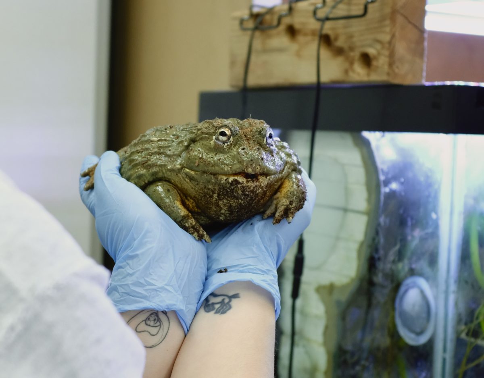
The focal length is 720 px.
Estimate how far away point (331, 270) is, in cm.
101.4
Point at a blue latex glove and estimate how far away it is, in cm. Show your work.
Location: (142, 246)
Edges: (87, 156), (190, 322)
Apparent size = sqrt((190 - 87)^2 + (322 - 156)^2) = 195 px
Actual size: about 18.5 cm
Distance from the camera = focal length * actual size / apparent size = 720 * 18.5 / 195 = 68.3 cm
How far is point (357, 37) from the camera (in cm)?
90.0
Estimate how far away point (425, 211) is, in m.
0.92
